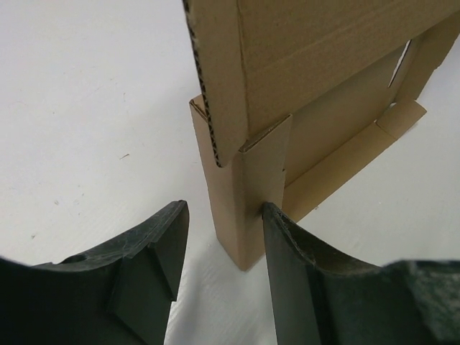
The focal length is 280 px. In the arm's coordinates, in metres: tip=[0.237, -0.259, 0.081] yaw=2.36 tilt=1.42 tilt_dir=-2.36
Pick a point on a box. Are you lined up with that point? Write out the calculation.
Box: at (312, 84)
Going straight down, the gripper lands at: (224, 205)
Offset right in the image ≈ 0.033 m
Offset up in the image ≈ 0.029 m
Image right, in the arm's axes = (cos(yaw), sin(yaw)) = (cos(2.36), sin(2.36)) = (-0.710, 0.704)
Image up, in the arm's axes = (-sin(yaw), cos(yaw)) = (-0.704, -0.710)
Move = offset right * image right + offset up * image up = 0.033 * (-0.710, 0.704) + 0.029 * (-0.704, -0.710) = (-0.044, 0.003) m
Target = tip + move = (0.237, -0.259) + (-0.044, 0.003) = (0.193, -0.256) m
Distance to move = sqrt((-0.044)^2 + 0.003^2) = 0.044 m
Lined up (within 0.02 m)? 0.044 >= 0.02, so no
